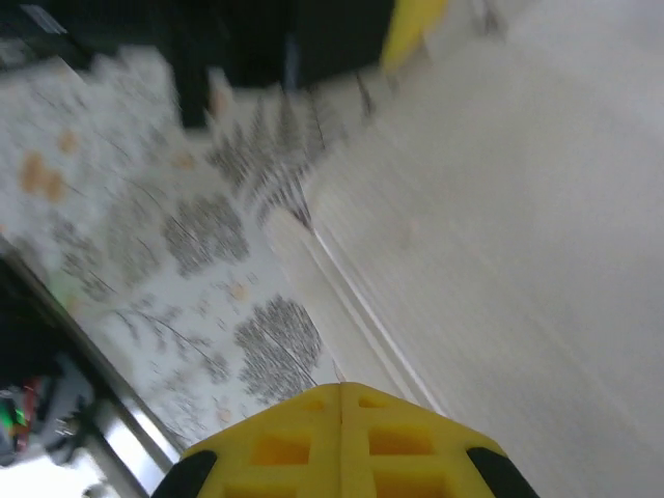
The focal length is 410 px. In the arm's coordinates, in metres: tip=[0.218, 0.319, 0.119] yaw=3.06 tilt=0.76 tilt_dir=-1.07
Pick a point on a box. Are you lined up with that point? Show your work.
Box: at (519, 229)
Where the gripper would land if lowered straight down: (442, 362)
Gap right in the image ≈ 0.038 m
Gap up in the image ≈ 0.055 m
Image right, in the arm's axes = (cos(yaw), sin(yaw)) = (cos(3.06), sin(3.06)) = (-0.997, 0.082)
Image up, in the arm's axes = (-sin(yaw), cos(yaw)) = (-0.082, -0.997)
Move = gap right · image right + gap up · image up = 0.038 · (-0.997, 0.082) + 0.055 · (-0.082, -0.997) = (-0.042, -0.052) m
Goal = tip + move = (0.218, 0.319) + (-0.042, -0.052) = (0.176, 0.267) m
Distance to move = √((-0.042)² + (-0.052)²) = 0.067 m
Lined up (within 0.02 m)? 0.067 ≥ 0.02, so no
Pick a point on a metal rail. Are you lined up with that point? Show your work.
Metal rail: at (115, 437)
Where the gripper would land if lowered straight down: (442, 362)
Gap right in the image ≈ -0.223 m
Gap up in the image ≈ -0.055 m
Image right, in the arm's axes = (cos(yaw), sin(yaw)) = (cos(3.06), sin(3.06)) = (-0.997, 0.082)
Image up, in the arm's axes = (-sin(yaw), cos(yaw)) = (-0.082, -0.997)
Move = gap right · image right + gap up · image up = -0.223 · (-0.997, 0.082) + (-0.055) · (-0.082, -0.997) = (0.227, 0.037) m
Goal = tip + move = (0.218, 0.319) + (0.227, 0.037) = (0.445, 0.356) m
Distance to move = √(0.227² + 0.037²) = 0.230 m
Lined up (within 0.02 m)? 0.230 ≥ 0.02, so no
